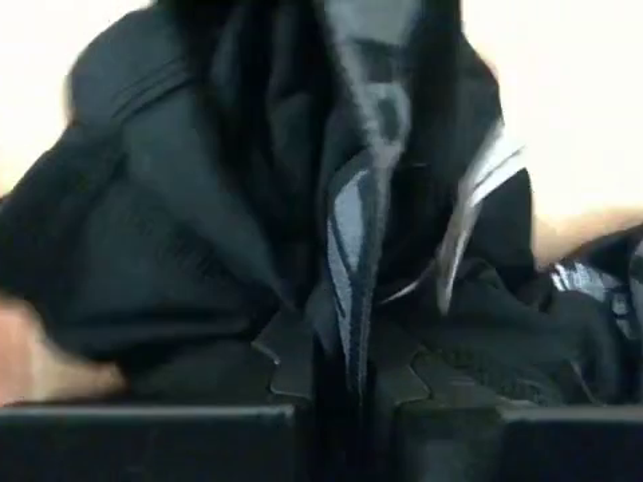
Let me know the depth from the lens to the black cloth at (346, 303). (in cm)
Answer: Roughly 8.8 cm.
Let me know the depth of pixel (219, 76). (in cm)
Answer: Roughly 12.8 cm.
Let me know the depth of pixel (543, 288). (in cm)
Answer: Roughly 14.9 cm.
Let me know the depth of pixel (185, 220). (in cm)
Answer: Roughly 12.6 cm.
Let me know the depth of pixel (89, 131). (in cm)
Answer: Roughly 12.1 cm.
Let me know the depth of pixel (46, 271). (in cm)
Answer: Roughly 12.7 cm.
